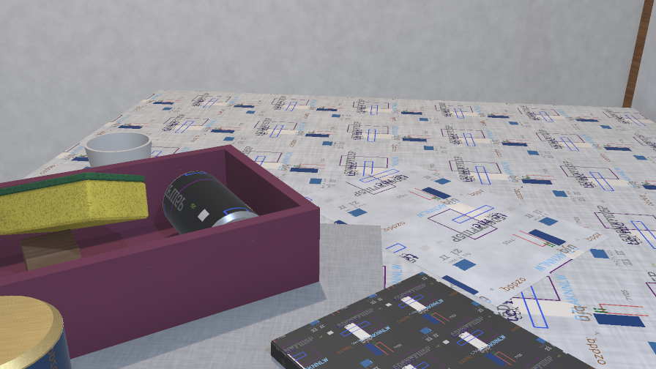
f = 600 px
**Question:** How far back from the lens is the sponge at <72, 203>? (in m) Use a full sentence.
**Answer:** From the lens, the sponge at <72, 203> is about 0.473 m away.

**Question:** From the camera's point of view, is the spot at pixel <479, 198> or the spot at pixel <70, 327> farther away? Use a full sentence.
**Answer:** Comparing the spot at pixel <479, 198> and the spot at pixel <70, 327>, the more distant object is the spot at pixel <479, 198>.

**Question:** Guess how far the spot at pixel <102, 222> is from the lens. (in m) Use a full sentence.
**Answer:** Measured from the camera, the spot at pixel <102, 222> is 0.506 m away.

